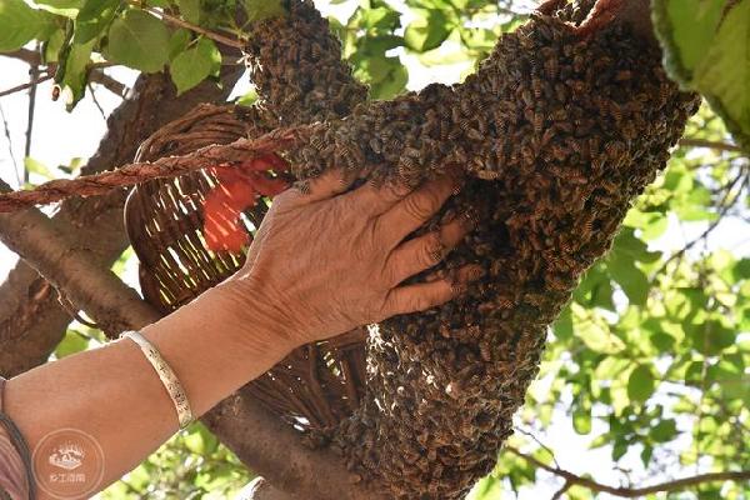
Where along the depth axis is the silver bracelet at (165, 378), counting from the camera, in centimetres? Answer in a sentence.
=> The distance from the camera to the silver bracelet at (165, 378) is 99 centimetres.
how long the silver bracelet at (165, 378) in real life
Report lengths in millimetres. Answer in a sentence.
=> The estimate for the length of the silver bracelet at (165, 378) is 70 millimetres.
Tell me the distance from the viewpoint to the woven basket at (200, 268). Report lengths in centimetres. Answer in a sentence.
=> From the lens, the woven basket at (200, 268) is about 122 centimetres away.
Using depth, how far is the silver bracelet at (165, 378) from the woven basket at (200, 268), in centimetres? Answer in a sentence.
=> Measured in 3D, the distance from the silver bracelet at (165, 378) to the woven basket at (200, 268) is 24 centimetres.
